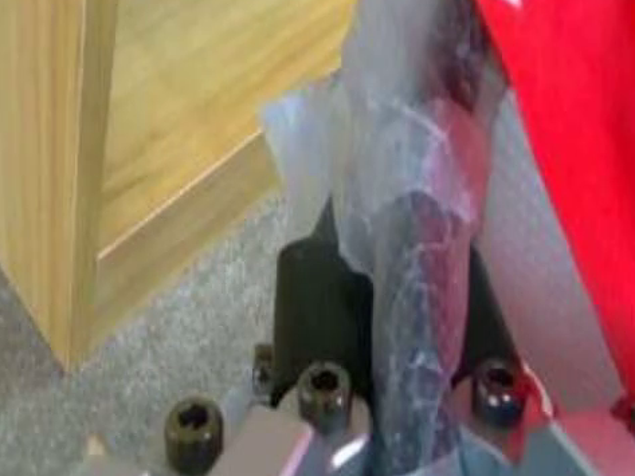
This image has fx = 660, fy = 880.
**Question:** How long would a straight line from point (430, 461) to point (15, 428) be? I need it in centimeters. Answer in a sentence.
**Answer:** A string stretched from point (430, 461) to point (15, 428) would measure 34.9 cm.

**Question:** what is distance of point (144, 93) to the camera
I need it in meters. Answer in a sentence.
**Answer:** The distance from the camera to point (144, 93) is 0.402 m.

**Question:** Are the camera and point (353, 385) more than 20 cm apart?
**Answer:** nope

